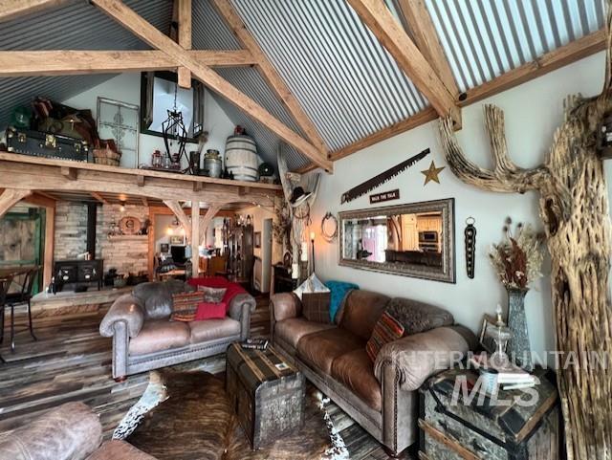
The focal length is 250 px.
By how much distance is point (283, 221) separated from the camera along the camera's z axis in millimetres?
5219

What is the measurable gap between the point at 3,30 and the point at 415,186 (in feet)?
14.4

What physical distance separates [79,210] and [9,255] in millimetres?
1652

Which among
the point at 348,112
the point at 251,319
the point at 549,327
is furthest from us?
the point at 251,319

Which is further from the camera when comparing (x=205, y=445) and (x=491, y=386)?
(x=205, y=445)

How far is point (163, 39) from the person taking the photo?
266cm

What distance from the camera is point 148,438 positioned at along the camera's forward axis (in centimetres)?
186

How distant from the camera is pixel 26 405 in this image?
223 cm

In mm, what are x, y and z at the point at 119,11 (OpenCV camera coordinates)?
(-1795, -2093, 2404)

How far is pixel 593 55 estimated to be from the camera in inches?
61.8

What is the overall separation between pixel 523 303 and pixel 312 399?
1942mm

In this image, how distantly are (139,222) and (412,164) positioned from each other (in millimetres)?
7450

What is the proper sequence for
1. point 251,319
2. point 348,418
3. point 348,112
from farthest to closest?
1. point 251,319
2. point 348,112
3. point 348,418

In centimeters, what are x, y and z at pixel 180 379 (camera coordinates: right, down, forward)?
(-136, 161, 270)

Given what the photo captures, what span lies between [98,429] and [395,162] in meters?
3.14

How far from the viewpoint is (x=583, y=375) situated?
4.67 ft

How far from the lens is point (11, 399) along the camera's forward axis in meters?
2.30

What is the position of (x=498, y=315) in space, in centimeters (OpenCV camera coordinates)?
(126, 56, 163)

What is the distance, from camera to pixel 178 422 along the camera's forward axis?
6.72ft

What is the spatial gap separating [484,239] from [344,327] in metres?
1.73

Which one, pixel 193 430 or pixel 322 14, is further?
pixel 322 14

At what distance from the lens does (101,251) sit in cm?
670
